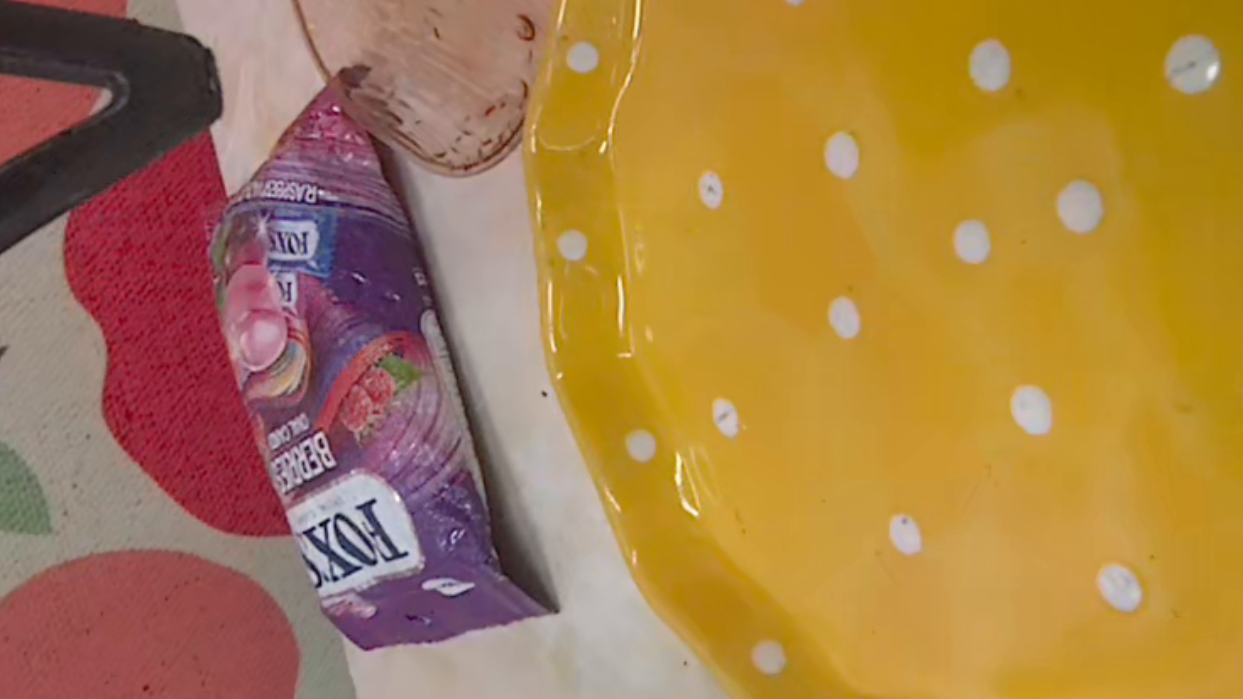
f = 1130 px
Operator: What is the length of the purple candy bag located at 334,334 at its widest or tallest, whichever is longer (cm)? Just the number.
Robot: 15.7
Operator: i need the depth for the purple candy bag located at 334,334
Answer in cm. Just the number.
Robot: 33.5
